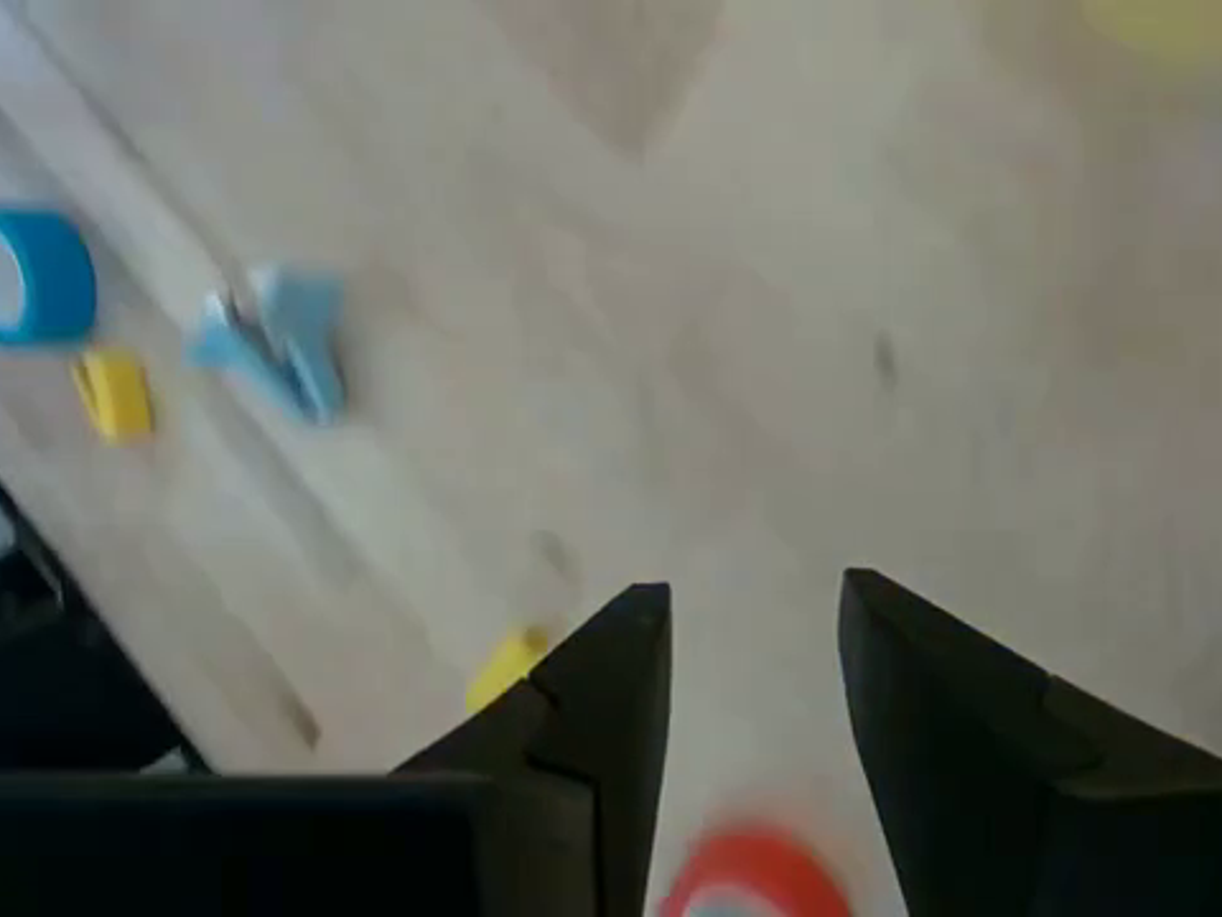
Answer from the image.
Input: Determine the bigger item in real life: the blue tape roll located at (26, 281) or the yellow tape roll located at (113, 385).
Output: the blue tape roll
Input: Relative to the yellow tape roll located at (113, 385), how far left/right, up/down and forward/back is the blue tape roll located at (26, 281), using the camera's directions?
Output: 3.4 cm left, 4.5 cm up and 0.6 cm back
